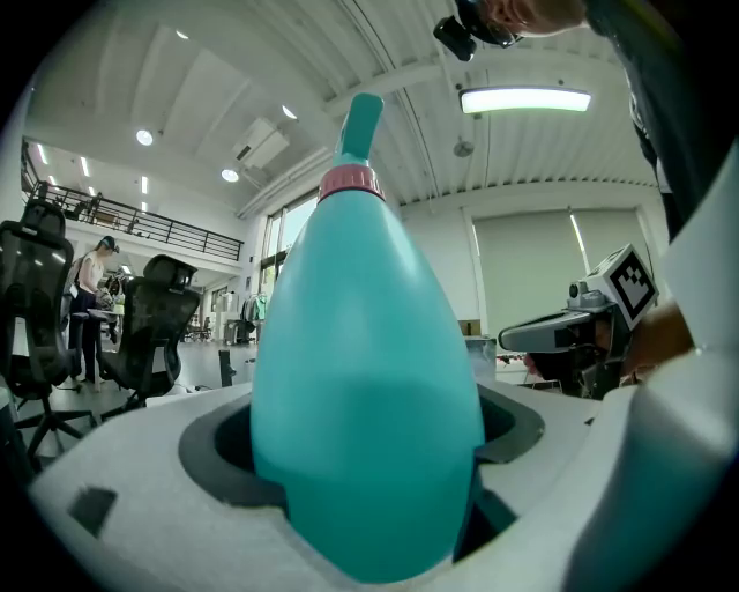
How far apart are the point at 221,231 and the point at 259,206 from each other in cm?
151.4

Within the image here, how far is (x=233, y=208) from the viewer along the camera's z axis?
15.186 ft

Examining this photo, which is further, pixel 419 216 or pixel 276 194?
pixel 276 194

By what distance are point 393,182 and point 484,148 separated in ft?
4.086

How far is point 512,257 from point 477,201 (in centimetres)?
96.8

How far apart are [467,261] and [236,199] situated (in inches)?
269.88

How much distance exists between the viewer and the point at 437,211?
2.486 metres

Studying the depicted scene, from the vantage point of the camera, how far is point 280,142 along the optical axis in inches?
125.79

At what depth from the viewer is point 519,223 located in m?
2.048

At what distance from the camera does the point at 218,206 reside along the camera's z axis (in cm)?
430.5

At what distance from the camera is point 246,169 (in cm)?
384.6

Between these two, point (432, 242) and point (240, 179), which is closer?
point (432, 242)

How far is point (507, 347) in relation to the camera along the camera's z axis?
15.9cm

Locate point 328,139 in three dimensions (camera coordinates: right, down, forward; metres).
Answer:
(-0.382, -1.444, 1.284)

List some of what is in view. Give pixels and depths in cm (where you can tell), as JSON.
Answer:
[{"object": "pink collar", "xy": [350, 182]}, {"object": "bottle", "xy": [364, 380], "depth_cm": 4.1}]

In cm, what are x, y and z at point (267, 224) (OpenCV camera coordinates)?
(-342.5, -233.1, 513.7)

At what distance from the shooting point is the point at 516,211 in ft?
6.408

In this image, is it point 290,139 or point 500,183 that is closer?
point 500,183
